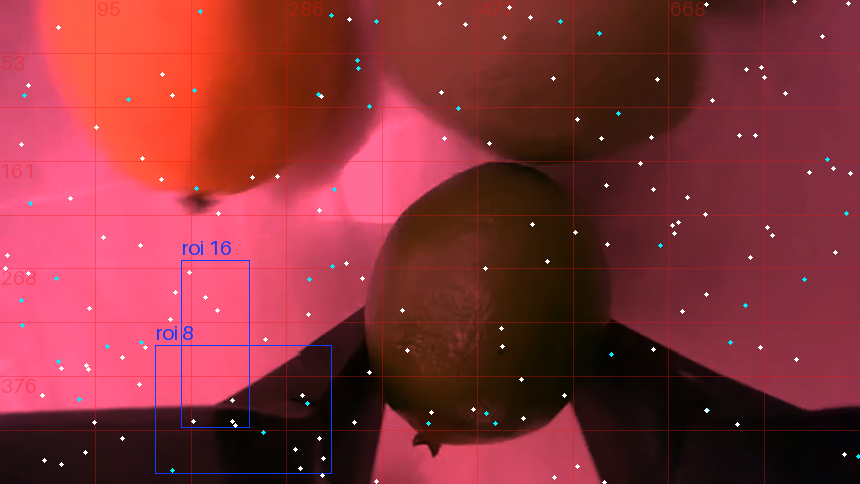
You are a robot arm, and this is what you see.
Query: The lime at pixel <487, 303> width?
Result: Around 0.045 m
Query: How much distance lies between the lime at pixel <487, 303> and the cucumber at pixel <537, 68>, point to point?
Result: Around 0.041 m
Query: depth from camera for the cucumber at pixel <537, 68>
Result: Around 0.074 m
